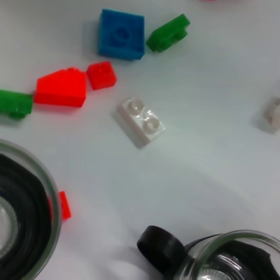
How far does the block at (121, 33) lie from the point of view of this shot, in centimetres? 27.7 centimetres.
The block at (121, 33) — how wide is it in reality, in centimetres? 3.3 centimetres.
